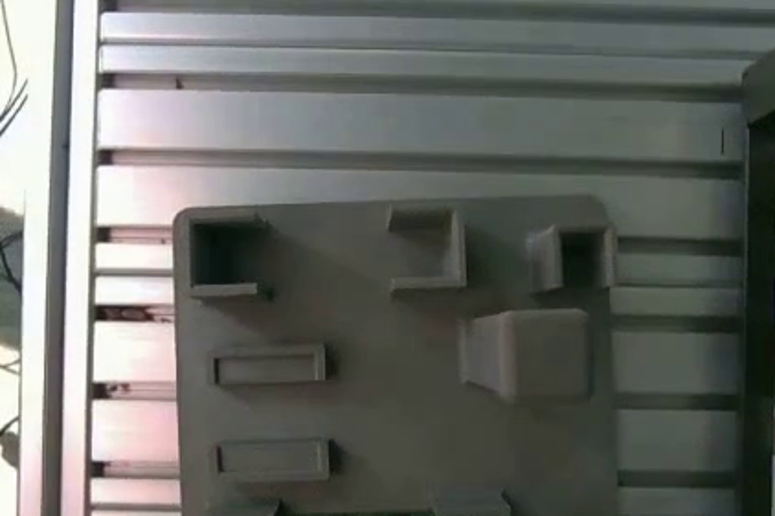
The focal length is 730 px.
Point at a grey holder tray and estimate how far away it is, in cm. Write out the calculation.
Location: (393, 375)
Edges: (180, 420), (611, 407)
Span in the image = √((611 − 180)² + (420 − 407)²) = 431 px
Actual span ≈ 21.4 cm
Distance from the camera = focal length × actual span / span in the image = 730 × 21.4 / 431 = 36.2 cm
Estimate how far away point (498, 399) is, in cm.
36.1
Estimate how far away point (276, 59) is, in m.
0.370
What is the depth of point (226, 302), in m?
0.357
